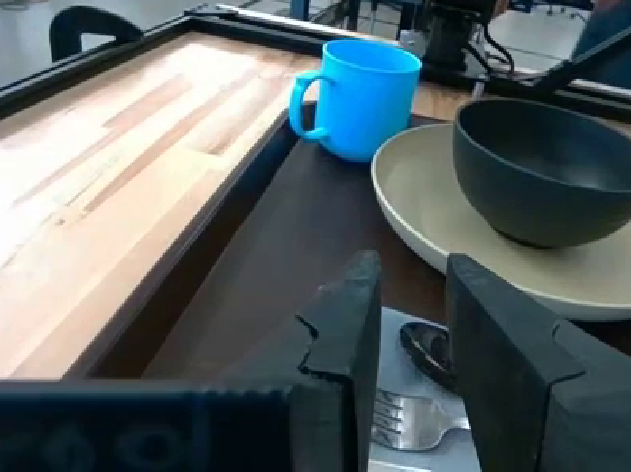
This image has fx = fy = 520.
From the wrist cam's viewpoint, getting the tool on the fork at [413, 423] means going down.
Measured in the wrist cam image, the teal handle at [308, 76]'s vertical distance from the end effector's aim line is 0.1 inches up.
Aiming the tool tip at the blue cup at [367, 75] without moving forward requires 0.6 inches left and 0.1 inches up.
Along where the gripper points, the separation between its tips and the blue cup at [367, 75] is 12.5 inches.
For the fingertips to be even with the teal handle at [308, 76], the arm must advance 12.4 inches.
Along the camera's viewing axis, the fork at [413, 423] is 9.0 inches out.
The side of the gripper that the teal handle at [308, 76] is on is the left.
